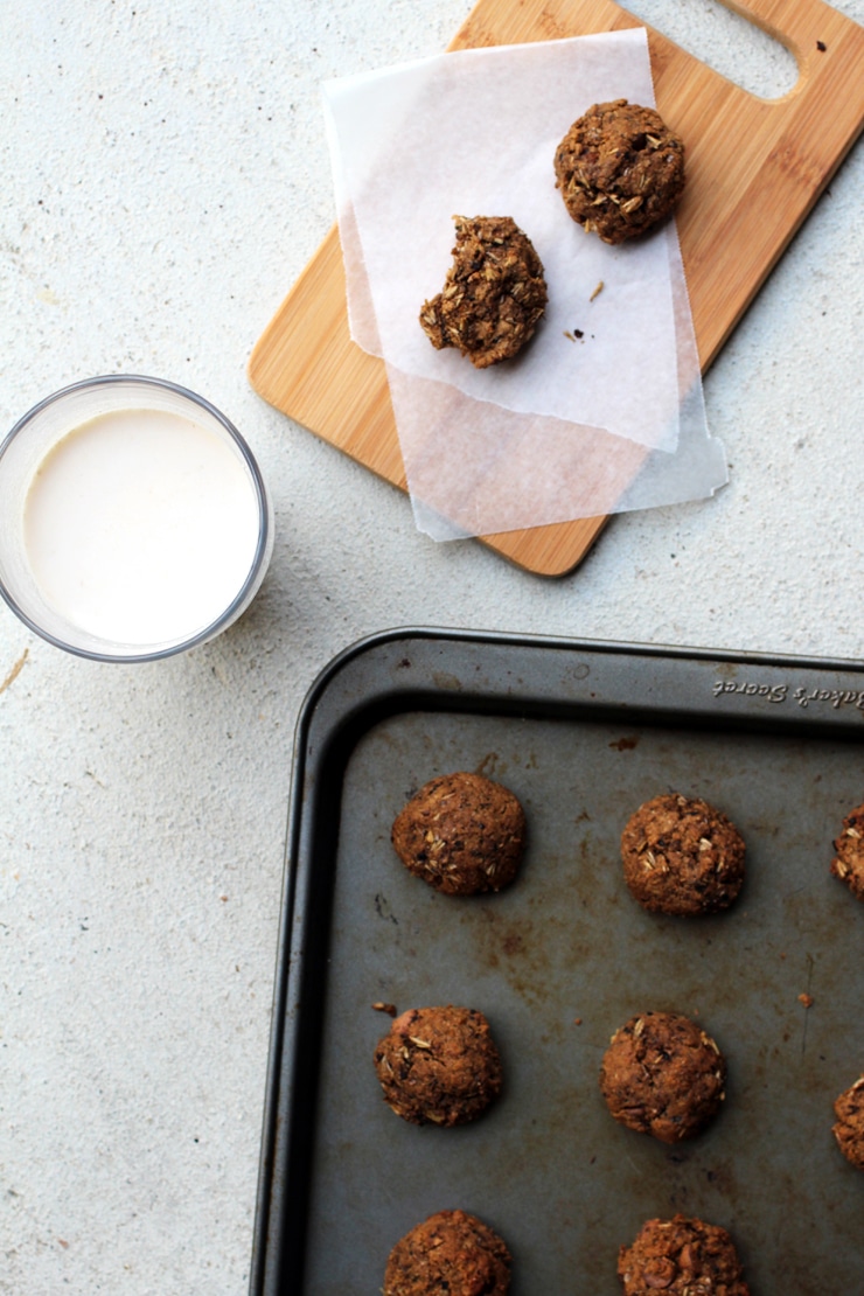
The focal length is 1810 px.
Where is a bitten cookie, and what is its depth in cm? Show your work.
Position in the image: (487, 293)
Endpoints: (472, 363), (507, 216)
Apparent size = √((507 - 472)² + (363 - 216)²) = 151 px
Physical size ≈ 5.1 cm
Distance = focal length × physical size / apparent size = 1810 × 5.1 / 151 = 61.1 cm
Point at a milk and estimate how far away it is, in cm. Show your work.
Position in the image: (140, 525)
Endpoints: (47, 600), (234, 450)
Apparent size = √((234 - 47)² + (600 - 450)²) = 240 px
Physical size ≈ 8.1 cm
Distance = focal length × physical size / apparent size = 1810 × 8.1 / 240 = 61.1 cm
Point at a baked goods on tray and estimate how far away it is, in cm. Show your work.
Position in the image: (461, 835)
Endpoints: (392, 828), (523, 840)
Apparent size = √((523 - 392)² + (840 - 828)²) = 132 px
Physical size ≈ 4.3 cm
Distance = focal length × physical size / apparent size = 1810 × 4.3 / 132 = 59.0 cm
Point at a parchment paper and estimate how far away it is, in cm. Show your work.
Position in the image: (582, 348)
Endpoints: (438, 60), (590, 515)
Apparent size = √((590 - 438)² + (515 - 60)²) = 480 px
Physical size ≈ 16.6 cm
Distance = focal length × physical size / apparent size = 1810 × 16.6 / 480 = 62.6 cm
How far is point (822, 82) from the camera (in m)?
0.618
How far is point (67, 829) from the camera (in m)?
0.651
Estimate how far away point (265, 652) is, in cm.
64.1
